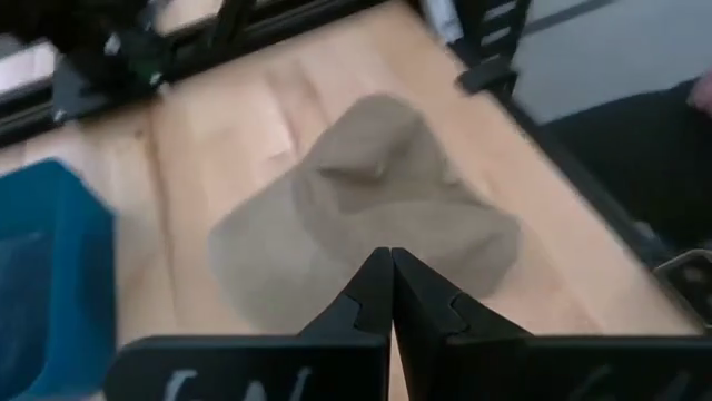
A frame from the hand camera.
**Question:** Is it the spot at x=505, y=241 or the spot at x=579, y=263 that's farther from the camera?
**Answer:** Measured from the camera, the farther of the spot at x=505, y=241 and the spot at x=579, y=263 is the spot at x=579, y=263.

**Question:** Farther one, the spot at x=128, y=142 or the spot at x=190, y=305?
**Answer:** Between the spot at x=128, y=142 and the spot at x=190, y=305, the greater distance from the camera belongs to the spot at x=128, y=142.

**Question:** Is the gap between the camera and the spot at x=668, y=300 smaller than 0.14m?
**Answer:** no

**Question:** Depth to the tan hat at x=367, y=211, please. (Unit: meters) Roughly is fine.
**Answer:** The scene depth at the tan hat at x=367, y=211 is 0.26m.

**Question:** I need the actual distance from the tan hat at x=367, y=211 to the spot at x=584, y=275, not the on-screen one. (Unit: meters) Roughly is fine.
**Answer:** Straight-line distance, the tan hat at x=367, y=211 to the spot at x=584, y=275: 0.17m.

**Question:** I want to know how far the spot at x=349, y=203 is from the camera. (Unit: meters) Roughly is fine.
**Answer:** From where the picture was taken, the spot at x=349, y=203 is about 0.26m away.

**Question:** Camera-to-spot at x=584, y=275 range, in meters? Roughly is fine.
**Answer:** The depth of the spot at x=584, y=275 is 0.27m.

